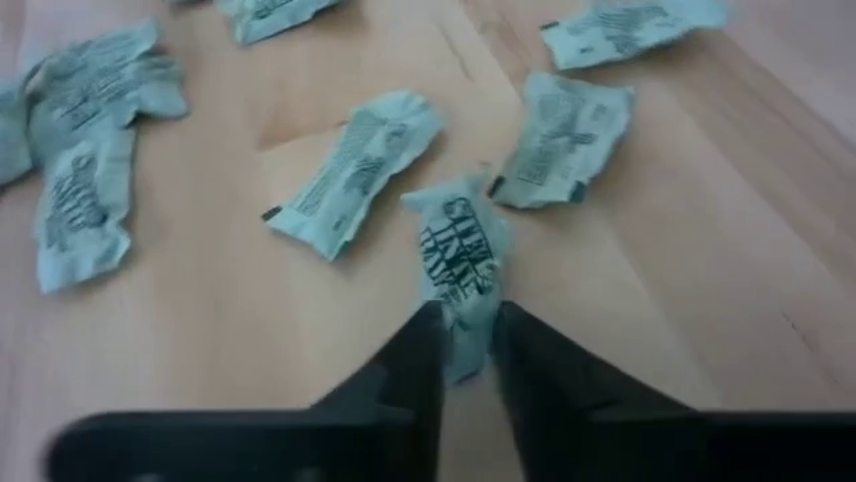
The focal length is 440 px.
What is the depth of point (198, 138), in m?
0.15
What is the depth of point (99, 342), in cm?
12.0
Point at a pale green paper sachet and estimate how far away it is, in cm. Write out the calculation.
Pixel: (393, 127)
Edge pixels: (298, 238), (419, 97)
Size in pixels = sqrt((419 - 298)**2 + (238 - 97)**2) = 186 px
Physical size ~ 5.9 cm
Distance from the camera = focal length * physical size / size in pixels = 440 * 5.9 / 186 = 14.0 cm
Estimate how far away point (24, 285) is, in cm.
13.1
